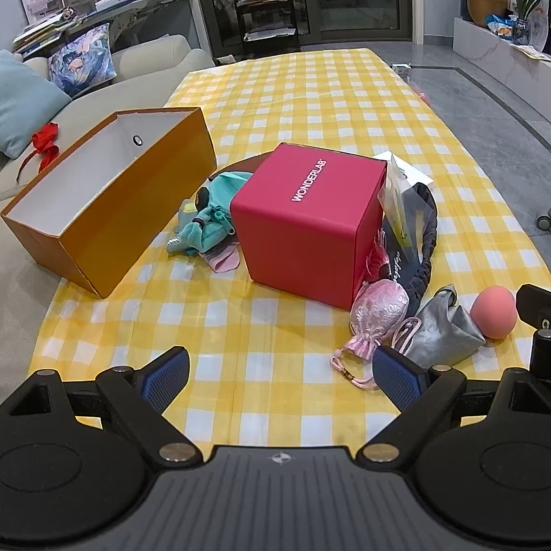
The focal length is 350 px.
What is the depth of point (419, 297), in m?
0.342
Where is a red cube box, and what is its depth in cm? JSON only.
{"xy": [308, 213], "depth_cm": 29.0}
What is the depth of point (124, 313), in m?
0.390
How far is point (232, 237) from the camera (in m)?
0.440
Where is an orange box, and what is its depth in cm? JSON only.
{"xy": [86, 217], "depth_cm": 35.4}
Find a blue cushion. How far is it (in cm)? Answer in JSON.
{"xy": [16, 102], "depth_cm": 82.9}
